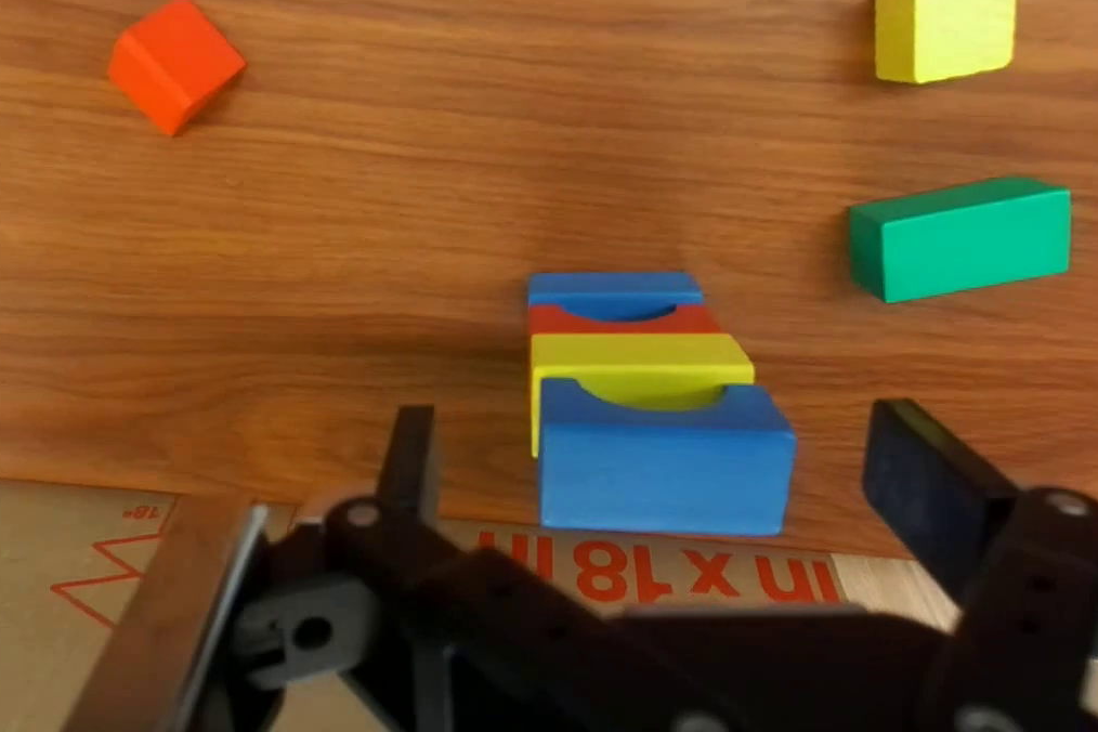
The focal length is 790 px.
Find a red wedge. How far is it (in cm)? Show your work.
Pixel: (177, 65)
Endpoints: (131, 101), (212, 24)
Apparent size = √((212 - 131)² + (101 - 24)²) = 112 px
Actual size ≈ 3.8 cm
Distance = focal length · actual size / apparent size = 790 · 3.8 / 112 = 26.8 cm
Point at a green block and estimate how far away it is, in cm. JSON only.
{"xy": [976, 244], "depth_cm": 26.2}
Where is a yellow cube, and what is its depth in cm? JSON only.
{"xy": [959, 28], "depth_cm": 23.7}
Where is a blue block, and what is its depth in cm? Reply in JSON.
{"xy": [667, 476], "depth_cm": 19.2}
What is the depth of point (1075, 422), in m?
0.315
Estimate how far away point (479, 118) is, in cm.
27.9
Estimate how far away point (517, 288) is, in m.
0.301
